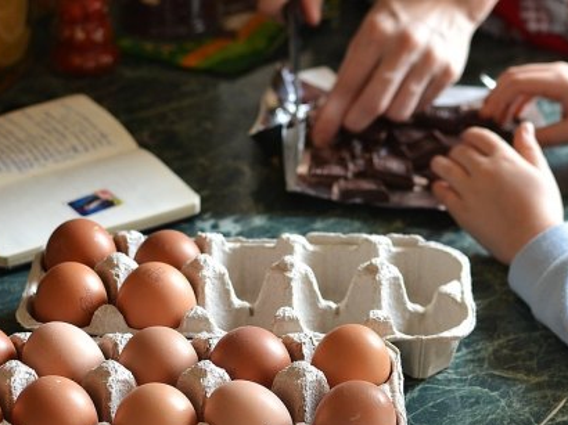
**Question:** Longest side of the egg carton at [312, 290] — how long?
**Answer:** 25.0cm.

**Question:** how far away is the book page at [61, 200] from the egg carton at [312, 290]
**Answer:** 21.4cm.

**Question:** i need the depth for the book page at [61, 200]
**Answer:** 116.1cm.

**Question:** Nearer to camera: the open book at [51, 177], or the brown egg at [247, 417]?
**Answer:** The brown egg.

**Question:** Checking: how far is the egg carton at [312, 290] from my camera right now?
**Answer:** 102.7cm.

